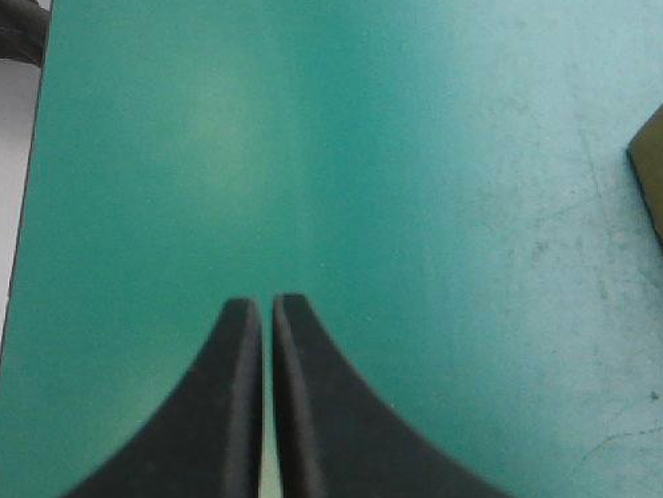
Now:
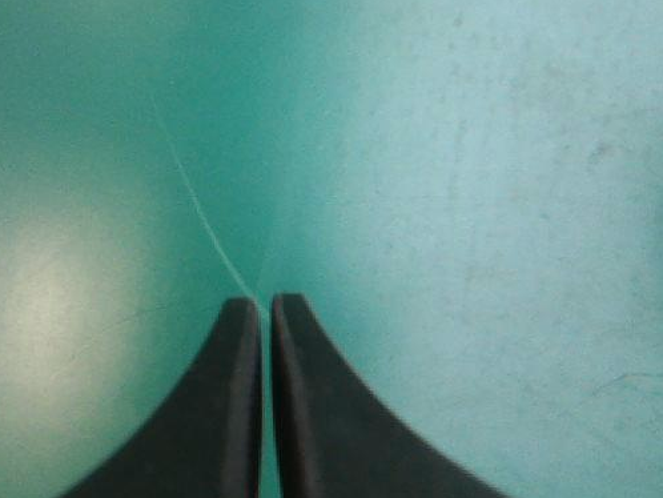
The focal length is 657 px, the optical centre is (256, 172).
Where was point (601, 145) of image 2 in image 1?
[538, 244]
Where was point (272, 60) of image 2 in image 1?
[273, 233]
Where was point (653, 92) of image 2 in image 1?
[570, 194]
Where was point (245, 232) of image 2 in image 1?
hidden
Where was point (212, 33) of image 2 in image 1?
[229, 223]
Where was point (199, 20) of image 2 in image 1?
[219, 216]
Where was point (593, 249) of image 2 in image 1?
[553, 331]
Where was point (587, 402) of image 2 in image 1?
[582, 468]
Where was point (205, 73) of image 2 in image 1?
[229, 252]
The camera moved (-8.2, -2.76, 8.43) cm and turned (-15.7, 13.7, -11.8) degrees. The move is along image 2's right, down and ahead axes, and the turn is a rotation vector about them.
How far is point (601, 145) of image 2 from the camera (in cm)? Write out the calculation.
Same point in image 1: (538, 244)
Lens distortion: small
Without the rotation = (538, 244) rotated by (15.7, -13.7, 11.8) degrees = (365, 101)
Shift in x = 365 - 601 = -236 px
Pixels from centre = 365 - 256 = 109 px
Depth = (focal length * move right - pixels from centre * move ahead) / shift = (657 * (-8.2) - 109 * 8.43) / (-236) = (-5387.4 - 918.87) / (-236) = -6306.27 / (-236) = 26.7 cm
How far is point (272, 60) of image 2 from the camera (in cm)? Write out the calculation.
Same point in image 1: (273, 233)
Lens distortion: small
Without the rotation = (273, 233) rotated by (15.7, -13.7, 11.8) degrees = (119, 37)
Shift in x = 119 - 272 = -153 px
Pixels from centre = 119 - 256 = -137 px
Depth = (focal length * move right - pixels from centre * move ahead) / shift = (657 * (-8.2) - (-137) * 8.43) / (-153) = (-5387.4 - (-1154.91)) / (-153) = -4232.49 / (-153) = 27.7 cm
